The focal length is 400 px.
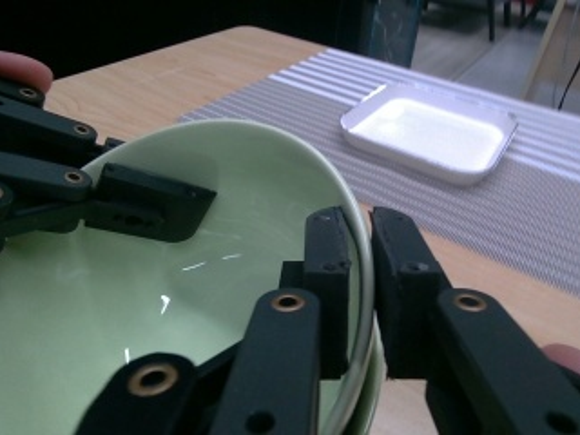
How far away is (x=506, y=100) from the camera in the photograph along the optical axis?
467mm

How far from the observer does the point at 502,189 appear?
32.8cm

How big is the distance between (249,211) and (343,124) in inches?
9.62

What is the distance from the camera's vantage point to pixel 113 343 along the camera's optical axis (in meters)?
0.143

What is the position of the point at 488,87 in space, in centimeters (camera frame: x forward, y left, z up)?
(206.9, -109.0, 71.3)

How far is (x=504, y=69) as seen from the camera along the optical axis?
227.8 cm

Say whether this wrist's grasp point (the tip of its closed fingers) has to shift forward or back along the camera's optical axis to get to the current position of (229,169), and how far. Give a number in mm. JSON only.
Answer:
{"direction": "forward", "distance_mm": 27}

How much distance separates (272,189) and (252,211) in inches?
0.71

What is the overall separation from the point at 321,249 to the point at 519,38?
3.443 metres

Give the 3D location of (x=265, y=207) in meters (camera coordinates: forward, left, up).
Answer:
(0.148, 0.009, 0.004)

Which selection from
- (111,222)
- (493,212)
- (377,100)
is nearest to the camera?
(111,222)

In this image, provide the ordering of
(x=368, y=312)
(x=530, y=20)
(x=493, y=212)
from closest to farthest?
(x=368, y=312), (x=493, y=212), (x=530, y=20)

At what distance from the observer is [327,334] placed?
0.072 metres

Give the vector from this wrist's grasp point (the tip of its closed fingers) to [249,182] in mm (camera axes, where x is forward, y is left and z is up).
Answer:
(29, 33, 19)

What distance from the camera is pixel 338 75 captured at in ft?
1.693

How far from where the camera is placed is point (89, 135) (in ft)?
0.486

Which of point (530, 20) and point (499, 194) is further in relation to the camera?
point (530, 20)

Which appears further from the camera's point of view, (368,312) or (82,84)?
(82,84)

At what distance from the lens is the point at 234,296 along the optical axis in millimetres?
160

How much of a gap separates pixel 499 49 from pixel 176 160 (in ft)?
10.029

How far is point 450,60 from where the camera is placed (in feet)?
7.740

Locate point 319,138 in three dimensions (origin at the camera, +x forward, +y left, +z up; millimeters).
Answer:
(388, -30, 78)

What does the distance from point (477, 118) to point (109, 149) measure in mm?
389

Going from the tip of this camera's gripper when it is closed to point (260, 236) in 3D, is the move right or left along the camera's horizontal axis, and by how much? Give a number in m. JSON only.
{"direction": "left", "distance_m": 0.030}

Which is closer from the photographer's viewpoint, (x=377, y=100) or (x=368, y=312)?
(x=368, y=312)

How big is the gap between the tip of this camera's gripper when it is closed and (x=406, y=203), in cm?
21.5

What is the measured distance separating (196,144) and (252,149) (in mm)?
19
